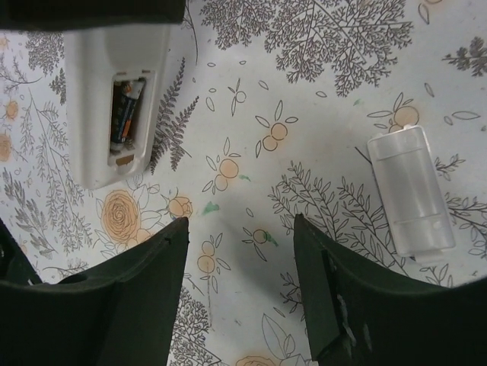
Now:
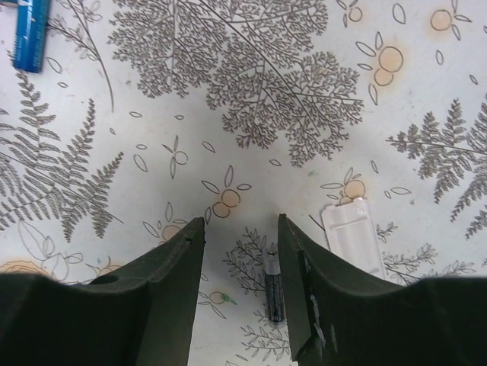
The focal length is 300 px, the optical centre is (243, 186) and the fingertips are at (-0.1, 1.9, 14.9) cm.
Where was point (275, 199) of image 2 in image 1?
[320, 131]
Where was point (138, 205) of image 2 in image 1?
[204, 141]
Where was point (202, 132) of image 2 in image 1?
[259, 72]
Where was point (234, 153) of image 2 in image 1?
[284, 89]
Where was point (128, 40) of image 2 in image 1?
[213, 9]
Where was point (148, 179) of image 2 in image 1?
[214, 117]
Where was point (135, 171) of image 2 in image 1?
[205, 112]
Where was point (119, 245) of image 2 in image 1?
[186, 178]
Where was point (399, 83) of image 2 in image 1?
out of view
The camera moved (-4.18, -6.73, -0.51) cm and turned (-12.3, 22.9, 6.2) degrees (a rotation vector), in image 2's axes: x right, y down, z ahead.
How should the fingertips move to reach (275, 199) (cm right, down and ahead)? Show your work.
Match in image 1: (320, 131)
Lens distortion: small
With the camera's turn undone = (320, 131) rotated by (12.3, -22.9, -6.2) degrees = (189, 60)
Shift in y = 60 - 199 = -139 px
Pixels from centre = 60 - 186 = -126 px
Depth = (focal length · move down - pixels from centre · move ahead) / shift = (300 · (-6.73) - (-126) · (-0.51)) / (-139) = (-2019 - 64.26) / (-139) = -2083.26 / (-139) = 15.0 cm
Right of the camera = (x - centre x) · depth / focal length = (275 - 243) · 15.0 / 300 = 1.6 cm
Down from the camera = (y - centre y) · depth / focal length = (199 - 186) · 15.0 / 300 = 0.7 cm
From the fingertips = (right, down, depth) - fingertips = (1.6, 0.7, 15.0) - (-0.1, 1.9, 14.9) = (1.7, -1.2, 0.1) cm
If I closed now, would that point be between the fingertips? maybe
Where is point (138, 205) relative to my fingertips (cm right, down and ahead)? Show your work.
Match in image 1: (204, 141)
Lens distortion: small
With the camera's turn undone = (204, 141) rotated by (12.3, -22.9, -6.2) degrees = (50, 71)
Shift in y = 71 - 205 = -134 px
Pixels from centre = 71 - 186 = -115 px
Depth = (focal length · move down - pixels from centre · move ahead) / shift = (300 · (-6.73) - (-115) · (-0.51)) / (-134) = (-2019 - 58.65) / (-134) = -2077.65 / (-134) = 15.5 cm
Right of the camera = (x - centre x) · depth / focal length = (138 - 243) · 15.5 / 300 = -5.4 cm
Down from the camera = (y - centre y) · depth / focal length = (205 - 186) · 15.5 / 300 = 1.0 cm
From the fingertips = (right, down, depth) - fingertips = (-5.4, 1.0, 15.5) - (-0.1, 1.9, 14.9) = (-5.3, -0.9, 0.6) cm
If I closed now, would that point be between the fingertips? no
